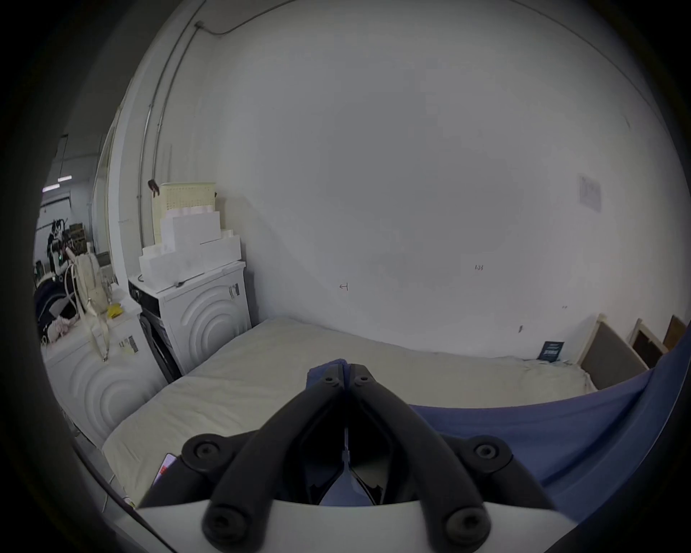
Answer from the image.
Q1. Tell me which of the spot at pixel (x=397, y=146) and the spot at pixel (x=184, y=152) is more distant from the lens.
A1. the spot at pixel (x=184, y=152)

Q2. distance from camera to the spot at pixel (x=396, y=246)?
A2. 914 mm

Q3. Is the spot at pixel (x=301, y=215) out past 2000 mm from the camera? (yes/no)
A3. no

